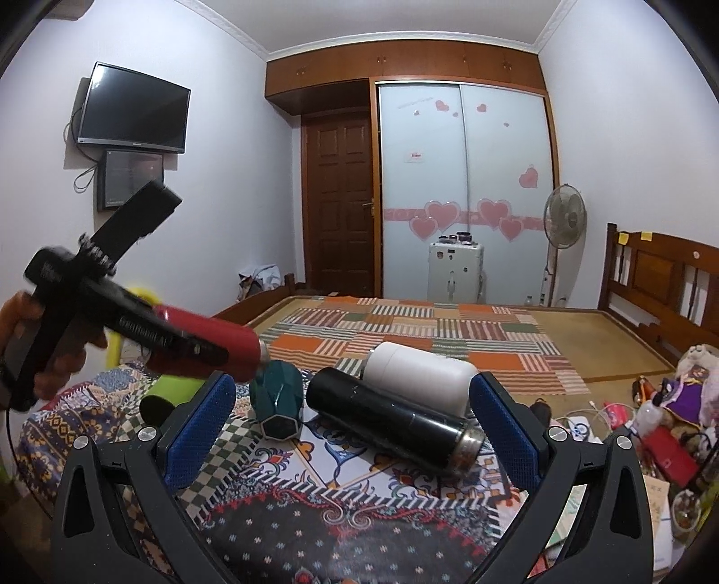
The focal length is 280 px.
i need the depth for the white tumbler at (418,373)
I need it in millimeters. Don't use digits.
three hundred two millimetres
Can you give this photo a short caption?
A gripper's view of a bedroom, with several colourful cylindrical containers on patterned fabric in front.
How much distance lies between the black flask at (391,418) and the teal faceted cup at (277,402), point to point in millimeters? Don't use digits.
one hundred twenty-four millimetres
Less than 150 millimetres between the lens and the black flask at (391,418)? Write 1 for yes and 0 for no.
0
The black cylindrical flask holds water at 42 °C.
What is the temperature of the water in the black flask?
42 °C
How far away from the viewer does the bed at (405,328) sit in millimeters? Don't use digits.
one thousand ninety-two millimetres
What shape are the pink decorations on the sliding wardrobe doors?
Hearts
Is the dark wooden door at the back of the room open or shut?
Shut
